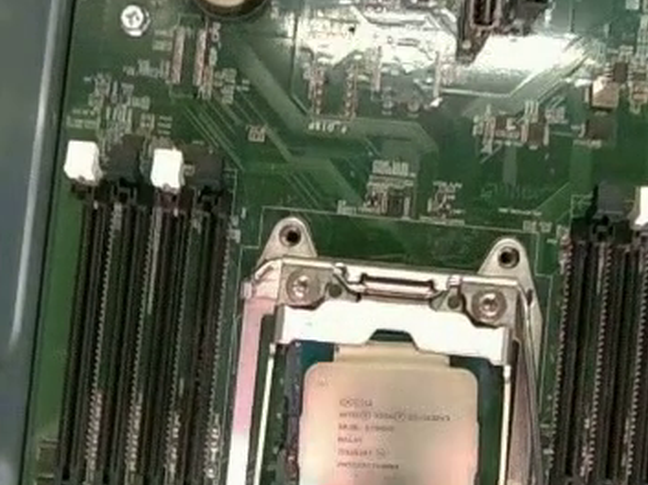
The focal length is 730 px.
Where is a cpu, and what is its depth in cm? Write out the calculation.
Pixel: (388, 434)
Edges: (300, 427), (477, 439)
Size in the image = sqrt((477 - 300)^2 + (439 - 427)^2) = 177 px
Real size ≈ 4.3 cm
Depth = focal length * real size / size in the image = 730 * 4.3 / 177 = 17.7 cm
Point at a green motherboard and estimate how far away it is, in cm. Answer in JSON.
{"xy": [366, 116], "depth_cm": 18.8}
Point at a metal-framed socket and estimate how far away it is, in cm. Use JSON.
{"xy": [384, 285], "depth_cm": 18.1}
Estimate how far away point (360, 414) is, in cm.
17.8
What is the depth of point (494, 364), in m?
0.18
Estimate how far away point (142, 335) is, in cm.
18.5
